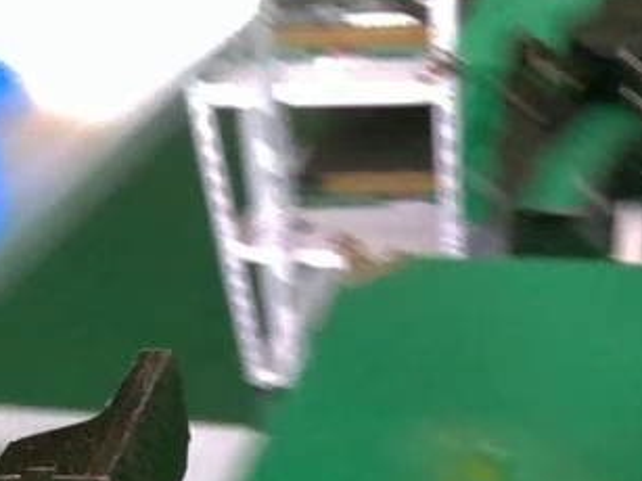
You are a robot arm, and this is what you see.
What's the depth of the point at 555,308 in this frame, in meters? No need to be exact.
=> 0.74 m
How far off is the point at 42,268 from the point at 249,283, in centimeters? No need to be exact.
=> 79 cm
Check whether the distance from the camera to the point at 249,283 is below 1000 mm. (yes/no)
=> no
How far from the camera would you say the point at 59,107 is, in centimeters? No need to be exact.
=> 54 cm
